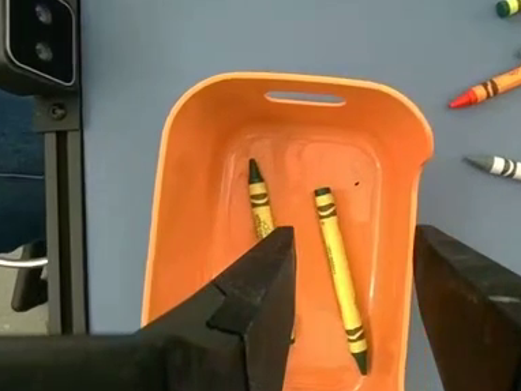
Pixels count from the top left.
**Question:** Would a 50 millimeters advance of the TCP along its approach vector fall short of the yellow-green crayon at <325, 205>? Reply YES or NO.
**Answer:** YES

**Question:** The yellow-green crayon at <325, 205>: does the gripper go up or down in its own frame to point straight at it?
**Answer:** Move the gripper down.

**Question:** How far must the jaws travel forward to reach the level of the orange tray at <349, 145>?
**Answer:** 11.9 centimeters along the approach axis.

